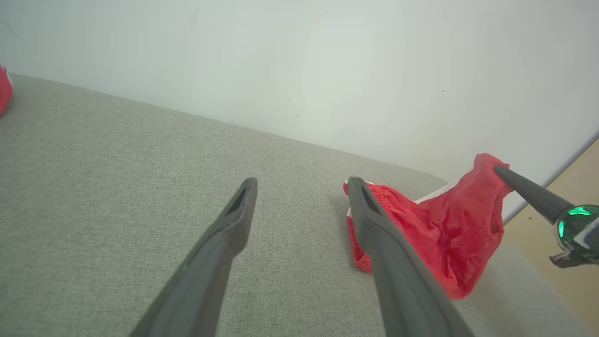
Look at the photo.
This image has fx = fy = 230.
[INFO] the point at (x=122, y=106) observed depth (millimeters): 327
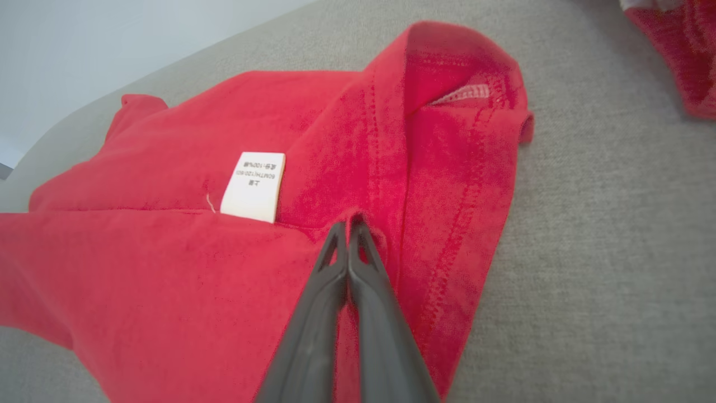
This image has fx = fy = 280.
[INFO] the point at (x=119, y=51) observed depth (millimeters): 497
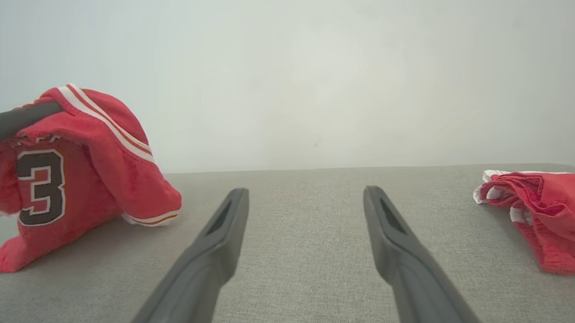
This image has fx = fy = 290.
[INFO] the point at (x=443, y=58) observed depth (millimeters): 517
